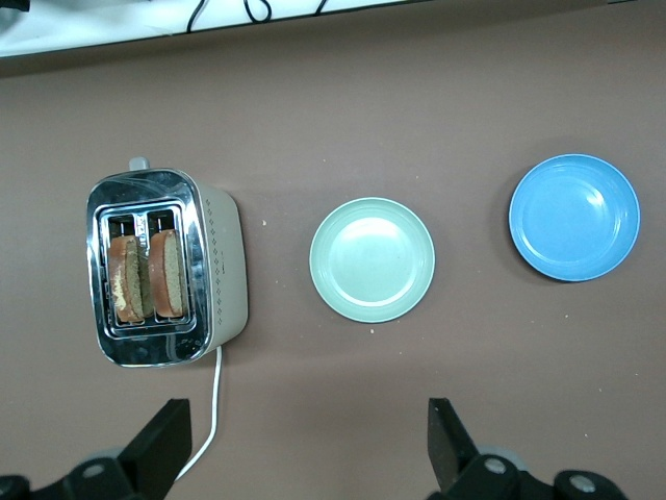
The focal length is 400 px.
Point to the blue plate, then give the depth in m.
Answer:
[573,218], 0.633 m

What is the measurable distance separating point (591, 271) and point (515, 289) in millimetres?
115

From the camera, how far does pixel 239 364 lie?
676 millimetres

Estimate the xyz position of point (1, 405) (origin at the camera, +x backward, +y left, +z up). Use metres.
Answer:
(-0.704, 0.589, -0.265)

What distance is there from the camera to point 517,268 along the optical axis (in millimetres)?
648

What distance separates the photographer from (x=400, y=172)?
0.662 meters

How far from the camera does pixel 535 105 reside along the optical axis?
649 mm

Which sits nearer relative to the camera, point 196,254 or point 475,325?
point 196,254

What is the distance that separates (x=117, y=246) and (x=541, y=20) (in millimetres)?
720

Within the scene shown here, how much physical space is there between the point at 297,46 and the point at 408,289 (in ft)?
1.461

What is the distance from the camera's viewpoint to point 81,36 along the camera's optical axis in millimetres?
668

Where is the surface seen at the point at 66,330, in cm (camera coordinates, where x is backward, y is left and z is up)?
(-69.7, 47.2, -13.2)

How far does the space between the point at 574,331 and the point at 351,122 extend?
496mm

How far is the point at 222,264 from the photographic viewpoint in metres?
0.554

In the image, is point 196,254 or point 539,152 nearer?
point 196,254

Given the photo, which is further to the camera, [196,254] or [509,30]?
[509,30]

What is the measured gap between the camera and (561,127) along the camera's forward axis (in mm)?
645

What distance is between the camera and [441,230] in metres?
0.657
